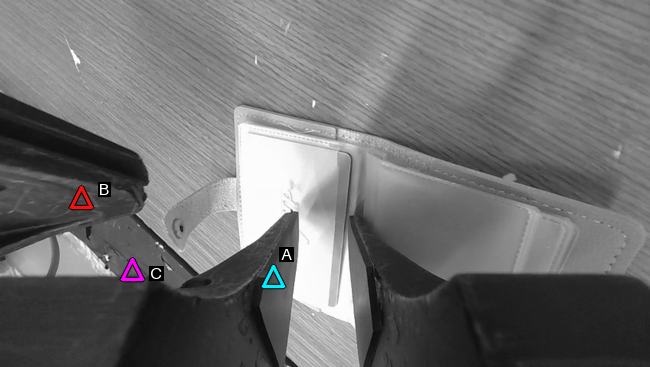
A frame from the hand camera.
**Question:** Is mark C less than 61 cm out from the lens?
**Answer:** yes

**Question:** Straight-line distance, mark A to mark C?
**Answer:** Around 27.5 cm.

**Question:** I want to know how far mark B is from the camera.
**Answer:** 10.5 cm.

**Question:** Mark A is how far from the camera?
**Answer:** Estimated at 8.8 cm.

